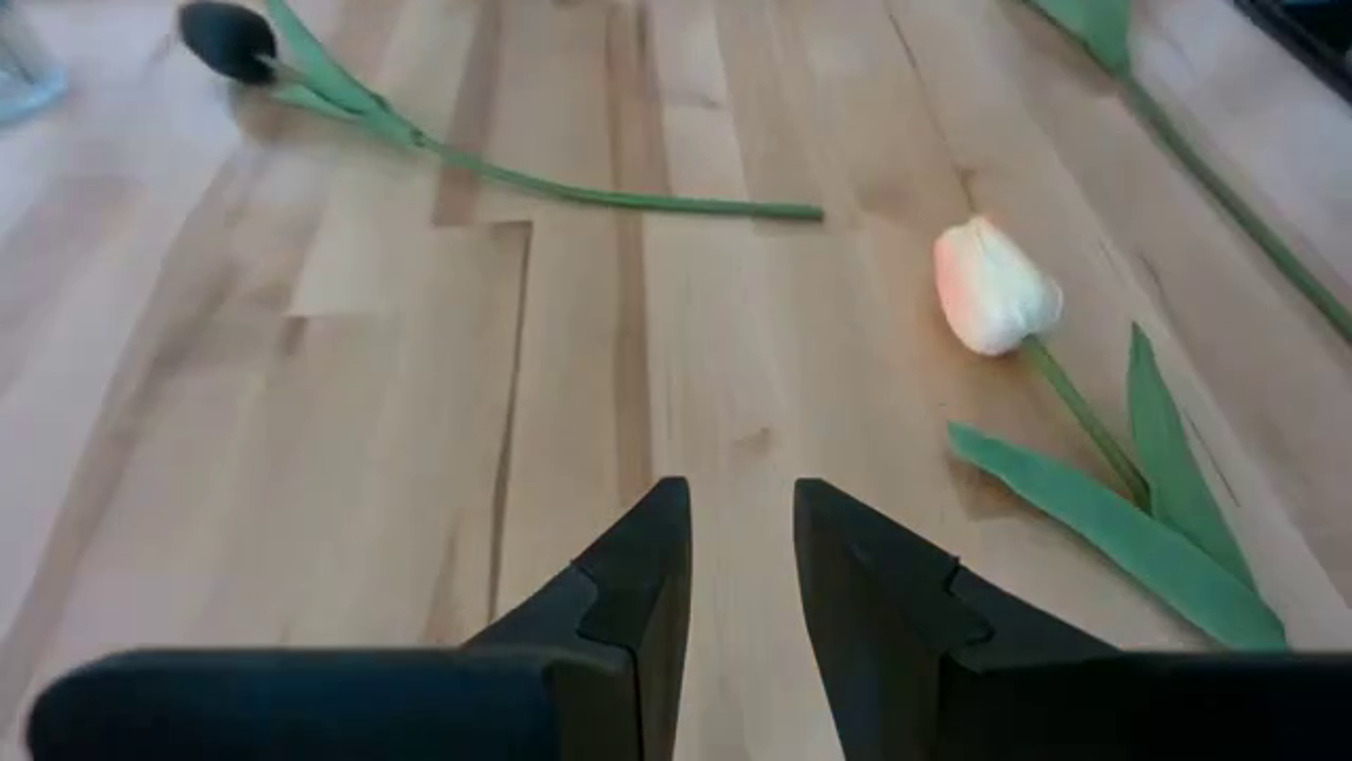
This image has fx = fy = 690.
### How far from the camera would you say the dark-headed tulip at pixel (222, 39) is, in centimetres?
Maybe 32.3 centimetres.

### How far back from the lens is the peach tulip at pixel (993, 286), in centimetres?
21.0 centimetres, roughly.

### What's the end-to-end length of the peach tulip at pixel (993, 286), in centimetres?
Approximately 4.3 centimetres.

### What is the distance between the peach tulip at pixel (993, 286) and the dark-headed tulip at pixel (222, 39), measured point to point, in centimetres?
roughly 36.1 centimetres

